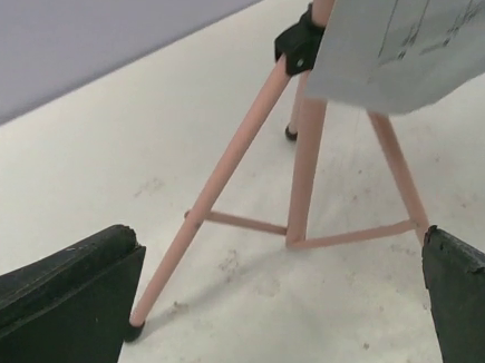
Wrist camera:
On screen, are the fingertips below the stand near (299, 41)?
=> yes
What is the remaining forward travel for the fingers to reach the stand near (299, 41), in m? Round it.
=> 0.17m
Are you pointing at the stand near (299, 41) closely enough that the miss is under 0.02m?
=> no
